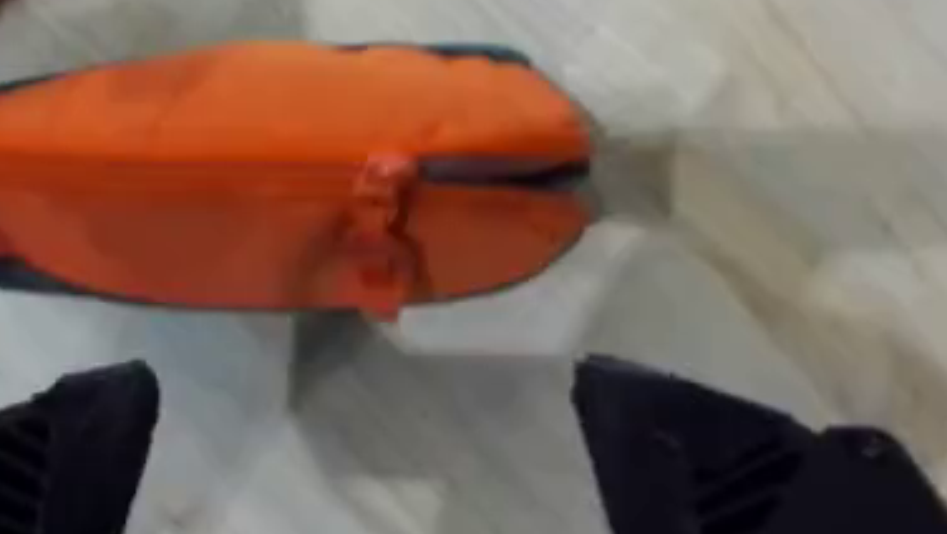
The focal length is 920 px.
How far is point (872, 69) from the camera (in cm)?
28.2
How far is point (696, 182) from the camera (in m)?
0.299
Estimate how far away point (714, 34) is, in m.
0.291
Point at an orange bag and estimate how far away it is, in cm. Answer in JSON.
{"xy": [273, 177], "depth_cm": 23.3}
